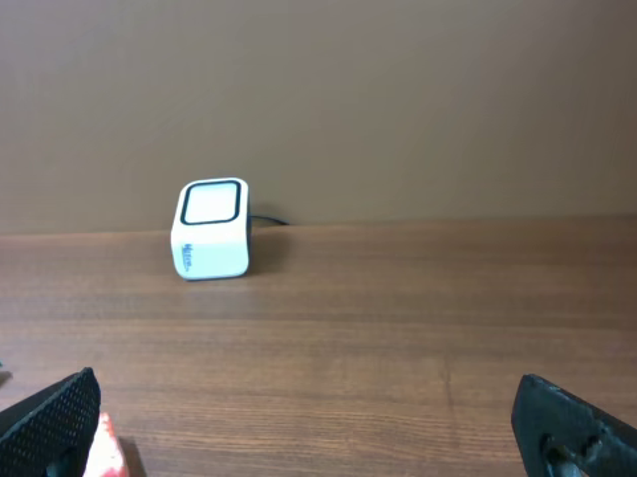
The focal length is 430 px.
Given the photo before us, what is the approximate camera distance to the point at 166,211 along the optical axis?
2.133 feet

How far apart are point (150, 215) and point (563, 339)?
56.1cm

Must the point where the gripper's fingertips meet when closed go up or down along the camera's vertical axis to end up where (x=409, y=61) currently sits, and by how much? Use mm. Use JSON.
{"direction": "up", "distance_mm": 254}

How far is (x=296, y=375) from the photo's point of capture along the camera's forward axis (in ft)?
1.189

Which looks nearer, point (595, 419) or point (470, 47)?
point (595, 419)

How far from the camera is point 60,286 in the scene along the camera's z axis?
524 mm

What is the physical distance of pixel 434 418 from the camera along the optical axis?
0.315m

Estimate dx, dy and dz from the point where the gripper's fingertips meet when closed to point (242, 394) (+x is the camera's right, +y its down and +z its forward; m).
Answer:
(-0.059, 0.092, 0.252)

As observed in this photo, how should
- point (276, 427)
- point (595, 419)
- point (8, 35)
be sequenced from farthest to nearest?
point (8, 35) → point (276, 427) → point (595, 419)

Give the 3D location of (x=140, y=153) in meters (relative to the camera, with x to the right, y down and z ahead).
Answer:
(-0.258, -0.124, 0.612)

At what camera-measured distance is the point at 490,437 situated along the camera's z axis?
0.298 m

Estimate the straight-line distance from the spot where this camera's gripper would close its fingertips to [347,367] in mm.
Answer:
285

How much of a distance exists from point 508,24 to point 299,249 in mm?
371

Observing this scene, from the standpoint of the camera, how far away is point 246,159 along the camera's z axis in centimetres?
60.5

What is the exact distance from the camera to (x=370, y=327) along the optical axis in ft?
1.358

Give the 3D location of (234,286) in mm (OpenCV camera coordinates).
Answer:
(-98, 56, 498)

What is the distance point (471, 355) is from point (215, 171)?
42.1 cm

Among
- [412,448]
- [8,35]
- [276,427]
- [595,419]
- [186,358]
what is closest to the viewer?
[595,419]

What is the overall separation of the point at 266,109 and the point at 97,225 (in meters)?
0.334

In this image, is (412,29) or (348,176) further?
(348,176)

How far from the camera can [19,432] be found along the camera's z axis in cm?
6.8

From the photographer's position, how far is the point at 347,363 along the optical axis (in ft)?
1.221

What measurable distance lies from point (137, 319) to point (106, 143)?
0.976 ft

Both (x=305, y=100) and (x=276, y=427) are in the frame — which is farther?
(x=305, y=100)

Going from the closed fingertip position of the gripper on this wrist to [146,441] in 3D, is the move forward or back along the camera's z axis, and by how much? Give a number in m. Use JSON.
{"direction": "forward", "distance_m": 0.214}

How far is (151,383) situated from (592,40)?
1.980ft

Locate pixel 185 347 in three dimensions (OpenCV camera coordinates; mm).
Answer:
(-126, 103, 403)
